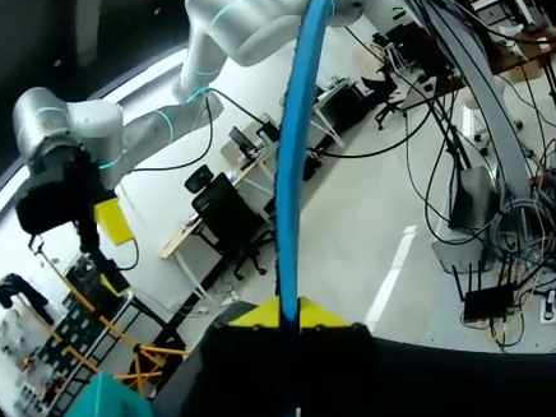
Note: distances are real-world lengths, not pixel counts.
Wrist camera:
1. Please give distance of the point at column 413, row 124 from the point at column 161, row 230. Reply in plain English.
roughly 3.24 metres
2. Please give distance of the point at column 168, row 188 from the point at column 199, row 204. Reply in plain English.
roughly 1.10 metres
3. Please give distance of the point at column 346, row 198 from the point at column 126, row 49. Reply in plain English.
roughly 3.47 metres
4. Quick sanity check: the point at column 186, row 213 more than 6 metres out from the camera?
Nope
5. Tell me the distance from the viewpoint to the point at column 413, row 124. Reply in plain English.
2.72 metres, roughly.
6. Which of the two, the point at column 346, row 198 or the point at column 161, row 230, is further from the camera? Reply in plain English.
That would be the point at column 161, row 230.
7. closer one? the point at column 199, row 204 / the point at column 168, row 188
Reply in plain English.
Looks like the point at column 199, row 204.
